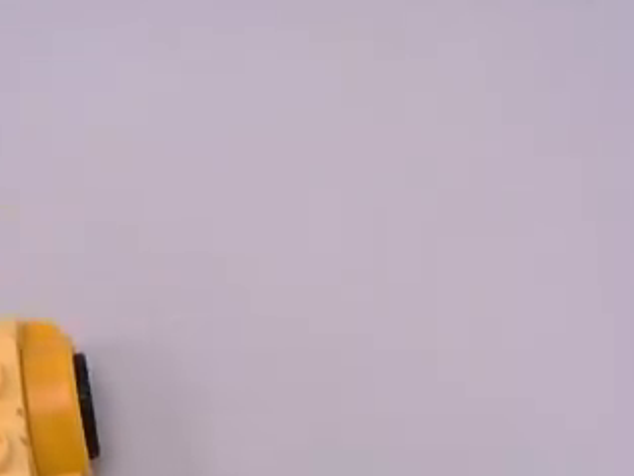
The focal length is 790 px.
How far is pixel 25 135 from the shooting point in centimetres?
25.3

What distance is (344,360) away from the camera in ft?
0.754

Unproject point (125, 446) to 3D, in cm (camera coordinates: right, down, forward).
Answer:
(-5.0, 5.5, 20.5)

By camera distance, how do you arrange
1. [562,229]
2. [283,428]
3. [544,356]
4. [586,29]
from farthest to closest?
[586,29], [562,229], [544,356], [283,428]

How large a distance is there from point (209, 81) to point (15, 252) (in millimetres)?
93

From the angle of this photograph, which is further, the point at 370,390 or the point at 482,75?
the point at 482,75

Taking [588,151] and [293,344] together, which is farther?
[588,151]

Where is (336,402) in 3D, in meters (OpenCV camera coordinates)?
(0.005, 0.046, 0.222)

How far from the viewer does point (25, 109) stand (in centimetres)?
25.9

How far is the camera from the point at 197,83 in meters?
0.278

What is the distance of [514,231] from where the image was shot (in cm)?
26.6

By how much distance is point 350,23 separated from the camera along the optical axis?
0.309 m

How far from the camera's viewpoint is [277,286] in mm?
239

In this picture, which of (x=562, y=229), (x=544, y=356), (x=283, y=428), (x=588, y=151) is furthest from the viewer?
(x=588, y=151)

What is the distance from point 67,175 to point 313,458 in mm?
117

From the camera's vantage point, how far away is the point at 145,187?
25.0 centimetres

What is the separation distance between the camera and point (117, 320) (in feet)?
0.735

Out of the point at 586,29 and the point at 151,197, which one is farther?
the point at 586,29

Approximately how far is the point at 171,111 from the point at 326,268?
0.257 feet

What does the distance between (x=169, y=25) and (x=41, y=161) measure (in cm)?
7.7

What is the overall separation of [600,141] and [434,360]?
0.118m

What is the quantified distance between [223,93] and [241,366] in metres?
0.104

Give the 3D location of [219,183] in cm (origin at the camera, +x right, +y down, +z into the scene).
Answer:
(-3.2, -1.8, 25.6)
